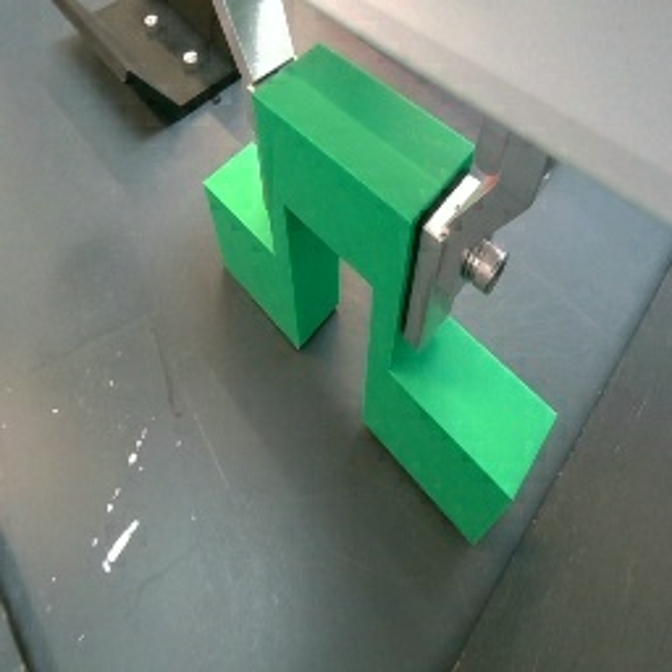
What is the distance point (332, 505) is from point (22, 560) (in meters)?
0.126

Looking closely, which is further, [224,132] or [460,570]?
[224,132]

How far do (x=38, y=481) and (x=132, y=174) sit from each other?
14.4cm

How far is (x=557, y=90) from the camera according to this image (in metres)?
0.063

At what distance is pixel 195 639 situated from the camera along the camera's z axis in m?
0.154

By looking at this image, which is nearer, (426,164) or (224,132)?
(426,164)

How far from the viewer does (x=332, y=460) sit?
183mm

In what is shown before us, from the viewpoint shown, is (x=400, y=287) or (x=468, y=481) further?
(x=468, y=481)

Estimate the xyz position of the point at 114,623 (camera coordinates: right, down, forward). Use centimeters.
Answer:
(-8.2, 8.3, 15.6)

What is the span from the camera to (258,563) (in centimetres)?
16.5

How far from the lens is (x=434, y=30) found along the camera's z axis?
7.4 centimetres

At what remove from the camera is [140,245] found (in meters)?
0.230

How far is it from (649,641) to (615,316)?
0.137m

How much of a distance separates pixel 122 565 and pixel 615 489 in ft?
0.637

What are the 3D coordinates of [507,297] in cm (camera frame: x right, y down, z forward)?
(9.7, -1.5, 22.0)

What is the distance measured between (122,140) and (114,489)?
0.176 meters

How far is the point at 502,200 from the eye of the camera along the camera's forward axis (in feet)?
0.311

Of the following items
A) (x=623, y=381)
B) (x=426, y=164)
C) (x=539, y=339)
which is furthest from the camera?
(x=539, y=339)

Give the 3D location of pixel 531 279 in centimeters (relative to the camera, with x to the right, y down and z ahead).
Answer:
(11.2, -2.3, 22.5)

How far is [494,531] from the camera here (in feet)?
0.564

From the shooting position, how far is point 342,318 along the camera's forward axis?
213mm

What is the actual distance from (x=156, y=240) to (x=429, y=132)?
0.559 feet

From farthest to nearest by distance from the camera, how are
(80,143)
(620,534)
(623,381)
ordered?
1. (80,143)
2. (623,381)
3. (620,534)
